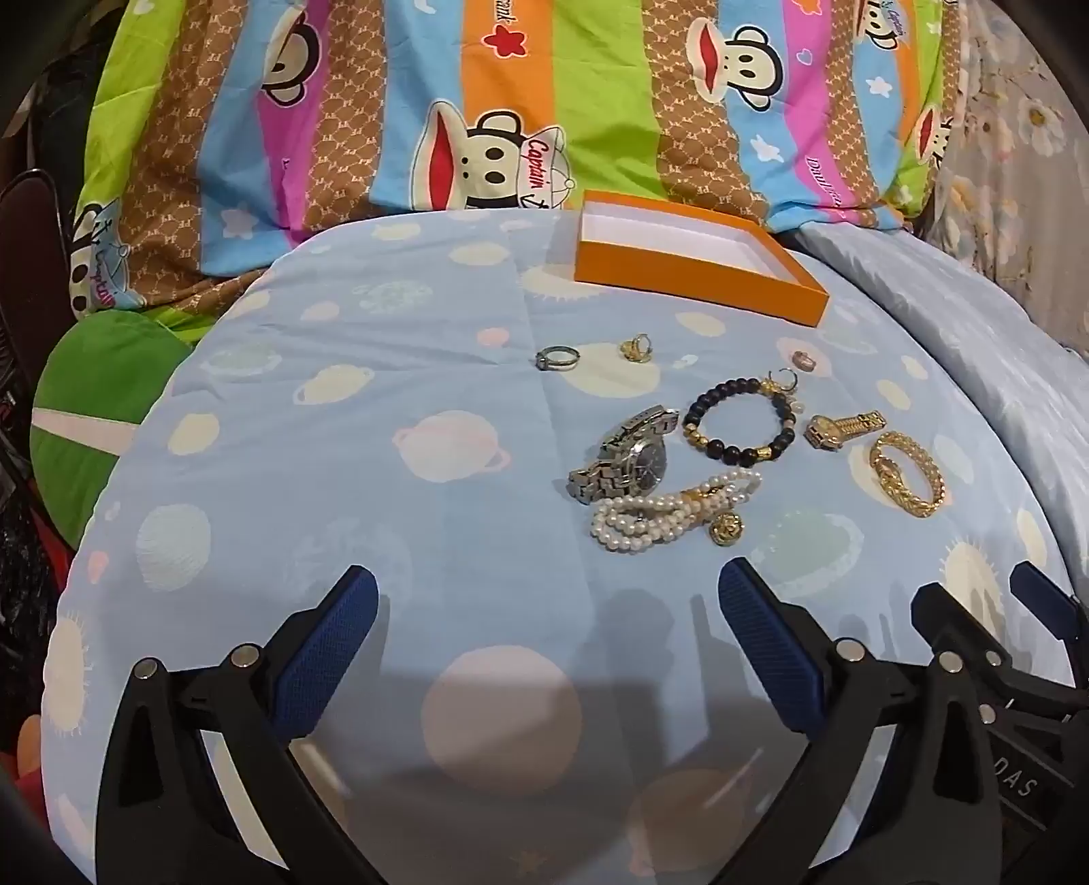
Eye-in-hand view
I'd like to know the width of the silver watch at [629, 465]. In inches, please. 1.1 in
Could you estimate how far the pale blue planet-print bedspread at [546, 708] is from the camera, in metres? 0.105 m
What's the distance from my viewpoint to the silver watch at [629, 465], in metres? 0.154 m
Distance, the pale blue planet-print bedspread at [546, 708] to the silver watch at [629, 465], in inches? 3.6 in
